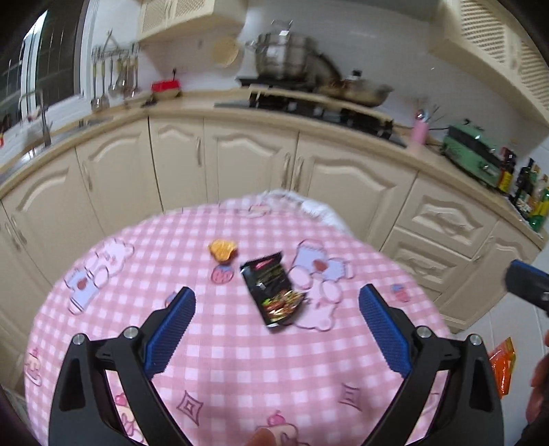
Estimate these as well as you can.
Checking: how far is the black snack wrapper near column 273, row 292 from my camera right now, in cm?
approximately 21.9cm
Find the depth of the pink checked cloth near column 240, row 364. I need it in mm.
approximately 165mm
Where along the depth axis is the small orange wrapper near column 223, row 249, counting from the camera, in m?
approximately 0.263m
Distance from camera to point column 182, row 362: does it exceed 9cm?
yes
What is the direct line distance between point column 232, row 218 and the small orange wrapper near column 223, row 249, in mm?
approximately 75mm
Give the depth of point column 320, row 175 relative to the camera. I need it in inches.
approximately 27.4in
